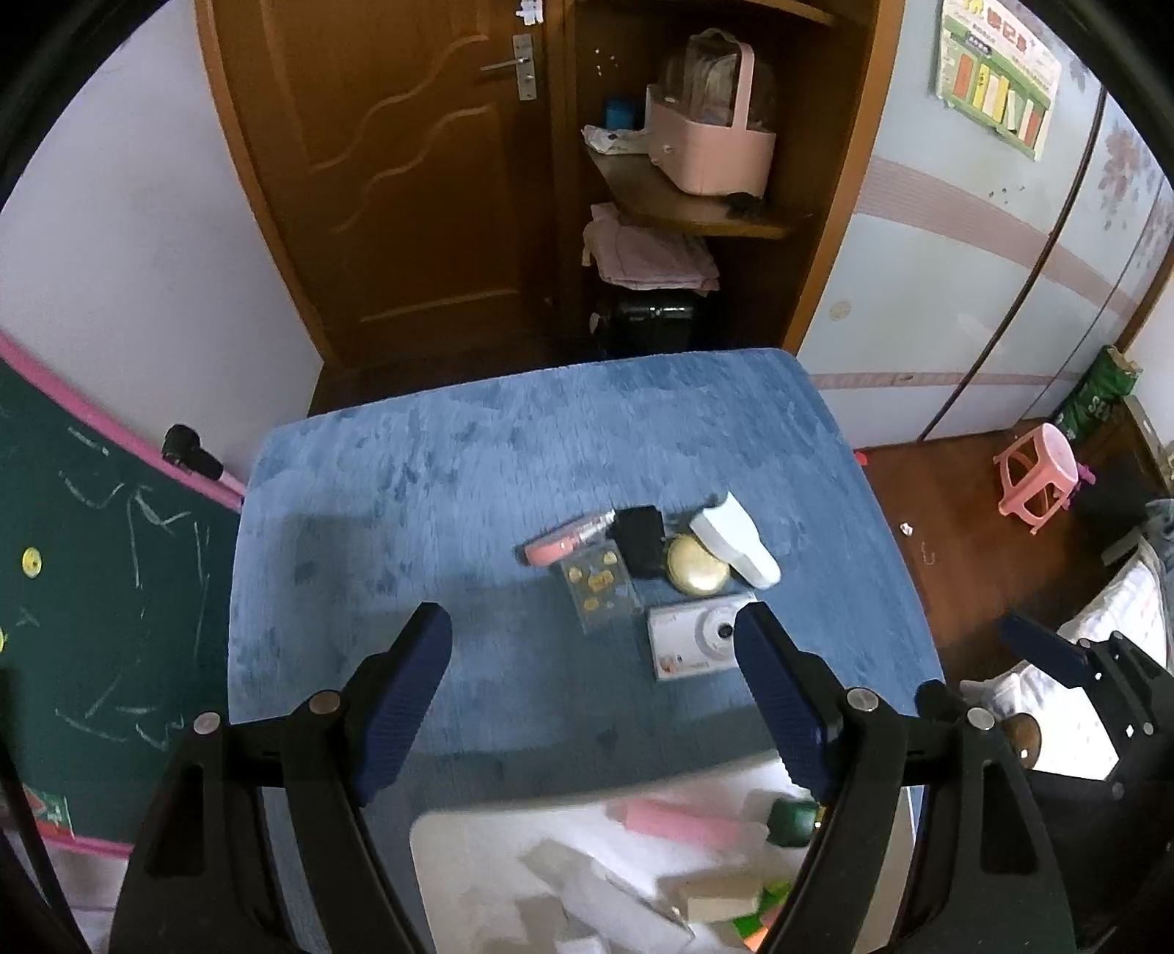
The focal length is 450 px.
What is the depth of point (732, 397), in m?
0.456
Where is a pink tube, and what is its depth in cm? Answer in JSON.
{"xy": [676, 820], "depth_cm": 24.7}
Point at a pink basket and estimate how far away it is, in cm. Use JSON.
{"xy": [708, 144], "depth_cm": 56.0}
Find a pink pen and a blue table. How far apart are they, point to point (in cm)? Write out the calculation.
Pink pen: at (565, 541), depth ≈ 33.4 cm
Blue table: at (456, 470), depth ≈ 41.1 cm
Offset across the image ≈ 12.1 cm
Depth offset = 41.1 - 33.4 = 7.7 cm
Distance = √(offset across the image² + depth offset²) = √(12.1² + 7.7²) = 14.3 cm
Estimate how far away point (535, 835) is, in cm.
25.5
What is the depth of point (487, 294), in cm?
127.3
